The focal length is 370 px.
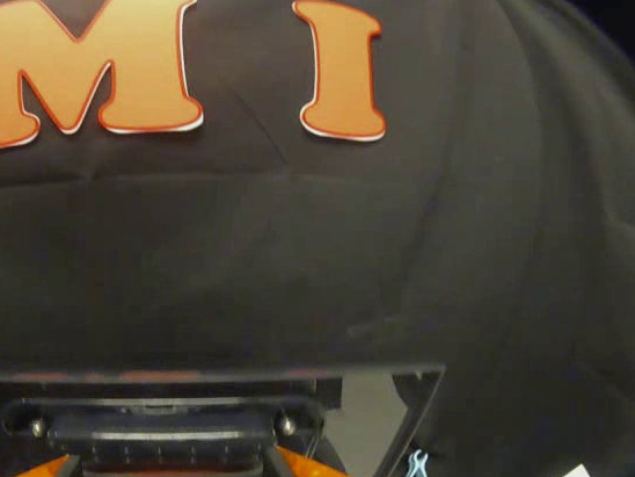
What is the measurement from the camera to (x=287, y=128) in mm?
597

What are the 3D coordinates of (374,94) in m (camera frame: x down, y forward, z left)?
(-0.303, 0.643, -0.132)

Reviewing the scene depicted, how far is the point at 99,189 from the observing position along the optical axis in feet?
1.640

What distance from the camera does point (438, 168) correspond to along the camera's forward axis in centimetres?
74.0

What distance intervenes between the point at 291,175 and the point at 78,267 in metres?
0.396

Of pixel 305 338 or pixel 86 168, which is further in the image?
pixel 305 338

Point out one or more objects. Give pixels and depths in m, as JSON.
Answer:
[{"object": "black cloth wall", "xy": [172, 250], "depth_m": 0.572}]

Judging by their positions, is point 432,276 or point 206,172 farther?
point 432,276

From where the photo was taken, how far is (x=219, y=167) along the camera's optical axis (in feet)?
1.872

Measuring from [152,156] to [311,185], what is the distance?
0.265 m

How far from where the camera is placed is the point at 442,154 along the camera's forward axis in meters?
0.735

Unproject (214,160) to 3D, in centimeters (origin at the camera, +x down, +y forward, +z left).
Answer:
(-14.3, 56.5, 15.2)

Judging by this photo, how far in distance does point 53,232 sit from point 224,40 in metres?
0.462

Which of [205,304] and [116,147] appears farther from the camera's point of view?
[205,304]

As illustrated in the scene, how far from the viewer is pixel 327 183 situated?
651mm

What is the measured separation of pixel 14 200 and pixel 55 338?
299 millimetres

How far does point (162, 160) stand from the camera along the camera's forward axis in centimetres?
53.1

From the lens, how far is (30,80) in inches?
15.83
